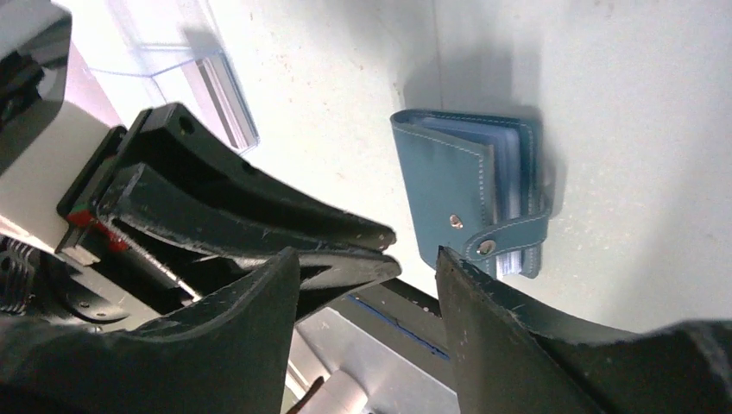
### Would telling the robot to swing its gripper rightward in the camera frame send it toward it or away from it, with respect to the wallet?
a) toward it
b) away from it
a) toward it

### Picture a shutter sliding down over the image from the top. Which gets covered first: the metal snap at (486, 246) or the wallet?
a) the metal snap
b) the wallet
b) the wallet

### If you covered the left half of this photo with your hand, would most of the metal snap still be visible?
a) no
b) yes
b) yes

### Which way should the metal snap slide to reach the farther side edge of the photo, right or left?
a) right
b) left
b) left

